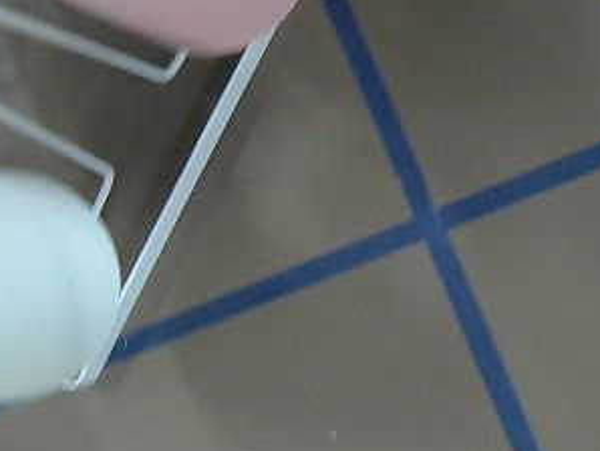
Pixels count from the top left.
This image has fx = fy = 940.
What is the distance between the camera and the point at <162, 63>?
0.391 meters.
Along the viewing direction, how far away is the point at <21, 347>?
0.257 meters.
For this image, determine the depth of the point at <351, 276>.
0.369 meters.
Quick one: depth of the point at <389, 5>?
0.374 meters.
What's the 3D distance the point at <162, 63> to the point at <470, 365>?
0.172 meters.
